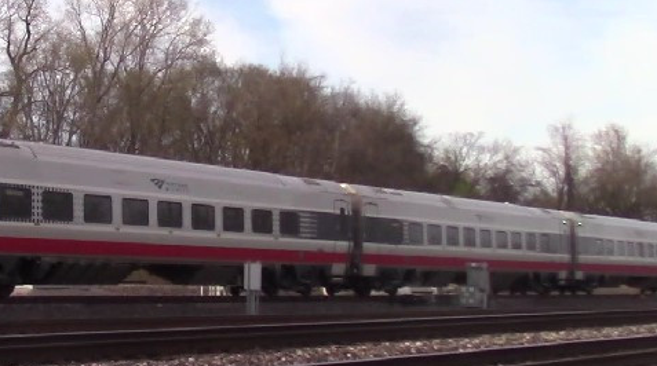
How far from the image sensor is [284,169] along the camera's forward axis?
56024mm

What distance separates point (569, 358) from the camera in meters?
15.9

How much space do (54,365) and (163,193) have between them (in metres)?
11.1

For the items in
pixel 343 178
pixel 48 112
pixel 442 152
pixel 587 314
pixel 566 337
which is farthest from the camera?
pixel 442 152

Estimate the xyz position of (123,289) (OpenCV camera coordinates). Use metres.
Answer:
(-6.36, 3.31, 33.60)

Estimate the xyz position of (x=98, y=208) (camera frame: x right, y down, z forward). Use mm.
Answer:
(-4688, 519, 22088)

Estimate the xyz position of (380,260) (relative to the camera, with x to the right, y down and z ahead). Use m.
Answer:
(1.43, 2.14, 30.29)

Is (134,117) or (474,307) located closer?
(474,307)

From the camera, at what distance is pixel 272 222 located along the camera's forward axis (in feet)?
87.0

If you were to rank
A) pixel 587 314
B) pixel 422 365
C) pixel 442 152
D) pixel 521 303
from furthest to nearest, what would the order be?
1. pixel 442 152
2. pixel 521 303
3. pixel 587 314
4. pixel 422 365

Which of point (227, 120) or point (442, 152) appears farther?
point (442, 152)

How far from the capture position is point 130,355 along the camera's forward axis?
553 inches

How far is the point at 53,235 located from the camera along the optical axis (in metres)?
21.1

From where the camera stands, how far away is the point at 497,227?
118 ft

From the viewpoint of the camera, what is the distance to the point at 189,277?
2486cm

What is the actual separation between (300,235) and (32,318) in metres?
9.17

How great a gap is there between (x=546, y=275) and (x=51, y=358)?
28105 millimetres

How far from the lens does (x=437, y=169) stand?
72975 millimetres

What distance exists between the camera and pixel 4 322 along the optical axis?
53.6 ft

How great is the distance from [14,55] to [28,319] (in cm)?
3359

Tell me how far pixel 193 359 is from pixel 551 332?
9.86 metres

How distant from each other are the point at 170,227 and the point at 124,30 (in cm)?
2966

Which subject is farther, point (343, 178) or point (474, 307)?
point (343, 178)
